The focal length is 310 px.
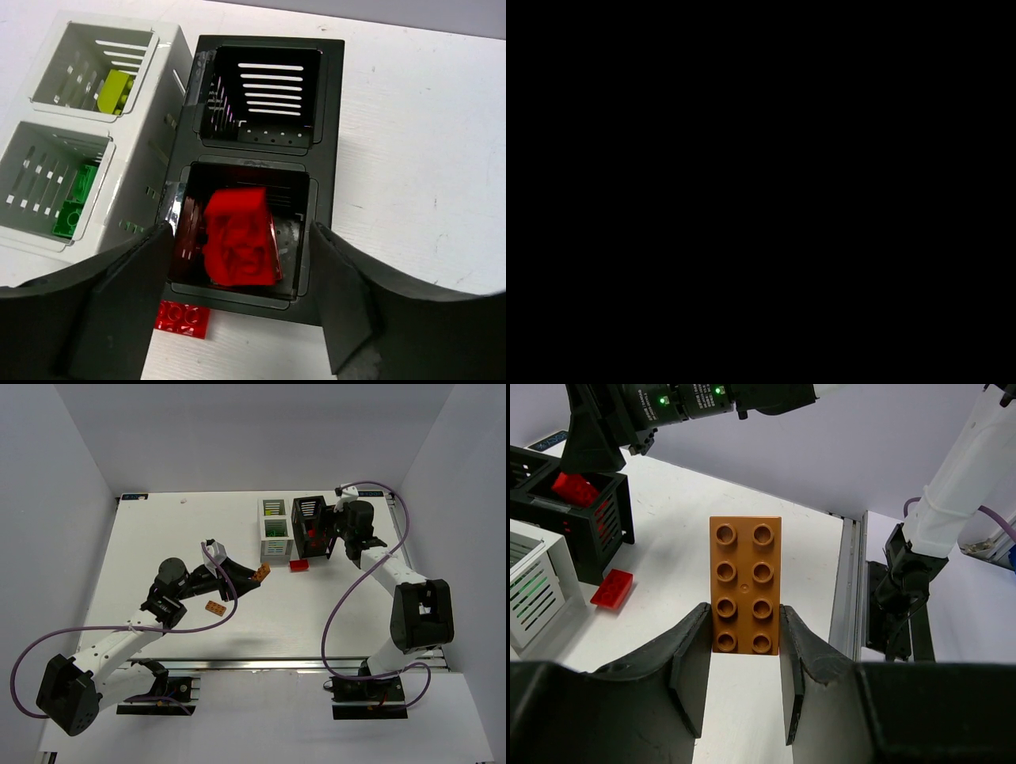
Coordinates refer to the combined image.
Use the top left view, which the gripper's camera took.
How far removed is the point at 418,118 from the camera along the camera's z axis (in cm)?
33.3

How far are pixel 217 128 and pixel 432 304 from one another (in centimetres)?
21.6

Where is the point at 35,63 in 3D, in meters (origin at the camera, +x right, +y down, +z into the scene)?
(-0.169, -0.102, 0.238)

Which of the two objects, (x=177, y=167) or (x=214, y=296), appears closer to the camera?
(x=214, y=296)

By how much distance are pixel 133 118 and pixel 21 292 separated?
171 millimetres

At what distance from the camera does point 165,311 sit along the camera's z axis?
0.279 meters

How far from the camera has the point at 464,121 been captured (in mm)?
326

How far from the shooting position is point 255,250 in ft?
0.622

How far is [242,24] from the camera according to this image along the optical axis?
393 mm

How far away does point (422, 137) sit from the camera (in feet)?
1.069

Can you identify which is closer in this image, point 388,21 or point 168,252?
point 168,252

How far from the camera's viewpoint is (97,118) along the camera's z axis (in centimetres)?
21.6

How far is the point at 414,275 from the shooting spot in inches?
11.31

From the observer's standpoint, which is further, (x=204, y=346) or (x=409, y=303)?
(x=204, y=346)

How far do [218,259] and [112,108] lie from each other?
0.185m

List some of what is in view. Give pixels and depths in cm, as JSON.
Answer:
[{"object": "red brick", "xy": [241, 233], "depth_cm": 18.4}, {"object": "white container", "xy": [158, 134], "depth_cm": 24.0}, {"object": "green brick", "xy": [73, 207], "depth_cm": 27.7}, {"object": "black container", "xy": [330, 103], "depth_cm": 20.1}, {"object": "yellow brick", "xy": [117, 89], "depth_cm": 28.6}]

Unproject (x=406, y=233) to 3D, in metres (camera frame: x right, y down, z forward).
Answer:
(0.149, 0.038, 0.299)

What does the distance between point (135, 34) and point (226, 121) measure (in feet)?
0.319
